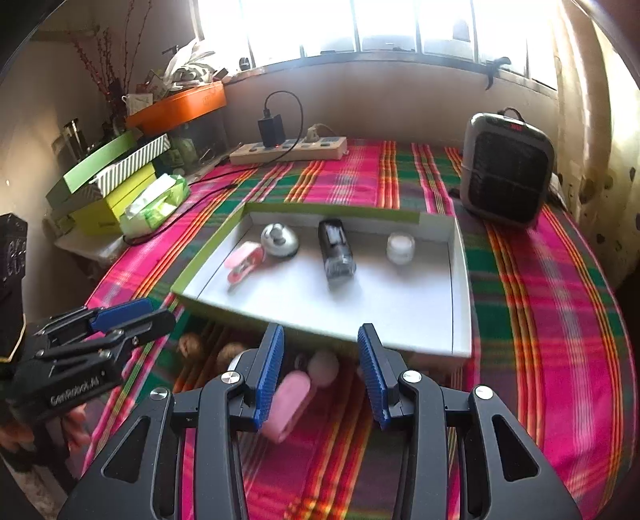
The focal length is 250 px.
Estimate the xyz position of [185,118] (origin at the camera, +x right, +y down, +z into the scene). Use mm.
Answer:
(-306, -344, 428)

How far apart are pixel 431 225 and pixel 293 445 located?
9.10 inches

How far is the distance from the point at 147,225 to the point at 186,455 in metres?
0.35

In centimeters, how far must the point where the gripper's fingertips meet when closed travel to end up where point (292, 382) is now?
4.1

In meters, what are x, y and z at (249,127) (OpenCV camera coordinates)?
(-0.192, -0.391, 0.587)

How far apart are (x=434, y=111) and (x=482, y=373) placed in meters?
0.54

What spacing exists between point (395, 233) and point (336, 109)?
42.8 centimetres

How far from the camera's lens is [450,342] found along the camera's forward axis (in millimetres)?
163

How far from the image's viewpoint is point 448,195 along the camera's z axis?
31.1 cm

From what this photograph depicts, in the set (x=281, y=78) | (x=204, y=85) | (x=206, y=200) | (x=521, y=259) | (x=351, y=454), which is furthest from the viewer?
(x=281, y=78)

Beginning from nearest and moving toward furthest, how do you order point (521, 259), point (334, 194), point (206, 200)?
point (521, 259)
point (334, 194)
point (206, 200)

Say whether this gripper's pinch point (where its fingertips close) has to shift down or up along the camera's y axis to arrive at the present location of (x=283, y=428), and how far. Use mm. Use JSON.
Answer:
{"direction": "down", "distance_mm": 59}

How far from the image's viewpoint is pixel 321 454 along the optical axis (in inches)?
4.94

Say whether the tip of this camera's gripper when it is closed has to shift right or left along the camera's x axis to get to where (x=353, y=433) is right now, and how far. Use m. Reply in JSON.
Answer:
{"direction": "right", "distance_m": 0.022}

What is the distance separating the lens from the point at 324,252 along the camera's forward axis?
234 mm

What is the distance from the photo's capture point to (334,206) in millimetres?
254

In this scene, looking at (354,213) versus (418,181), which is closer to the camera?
(354,213)

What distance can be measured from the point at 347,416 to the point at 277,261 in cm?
16.6

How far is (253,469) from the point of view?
12.0 centimetres

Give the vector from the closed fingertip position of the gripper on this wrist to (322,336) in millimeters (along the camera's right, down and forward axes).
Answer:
(2, 7, 24)

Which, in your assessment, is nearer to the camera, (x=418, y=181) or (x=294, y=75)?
(x=418, y=181)

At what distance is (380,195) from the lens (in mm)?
323

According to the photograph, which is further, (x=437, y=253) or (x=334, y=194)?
(x=334, y=194)

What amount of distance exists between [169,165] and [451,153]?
69.5cm

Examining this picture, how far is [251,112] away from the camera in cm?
55.4

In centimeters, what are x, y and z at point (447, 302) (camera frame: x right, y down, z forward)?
(11.0, 2.9, 18.9)

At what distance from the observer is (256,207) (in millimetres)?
286
